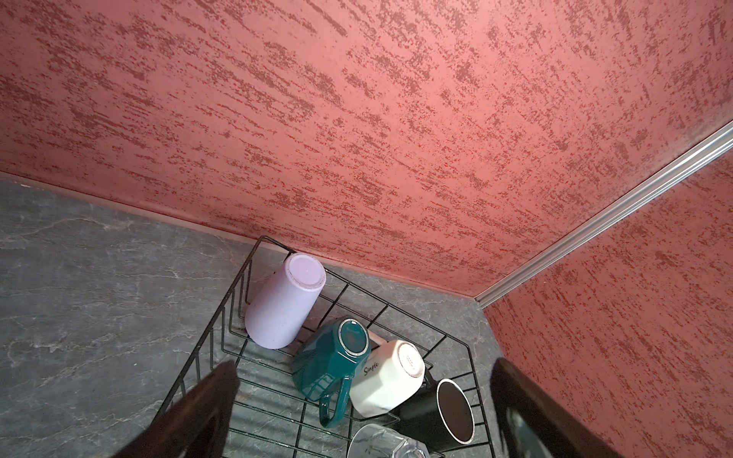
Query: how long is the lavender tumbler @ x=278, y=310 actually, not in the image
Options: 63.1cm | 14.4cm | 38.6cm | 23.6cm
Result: 14.4cm
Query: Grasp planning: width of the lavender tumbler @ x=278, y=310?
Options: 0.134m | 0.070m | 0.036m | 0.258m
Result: 0.070m
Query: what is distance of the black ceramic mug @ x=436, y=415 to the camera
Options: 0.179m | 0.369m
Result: 0.369m
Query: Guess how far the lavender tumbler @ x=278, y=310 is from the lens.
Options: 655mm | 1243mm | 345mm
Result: 345mm
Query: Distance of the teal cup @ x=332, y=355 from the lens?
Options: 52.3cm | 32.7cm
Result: 32.7cm
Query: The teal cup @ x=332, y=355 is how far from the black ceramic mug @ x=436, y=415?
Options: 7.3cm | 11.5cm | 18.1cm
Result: 18.1cm
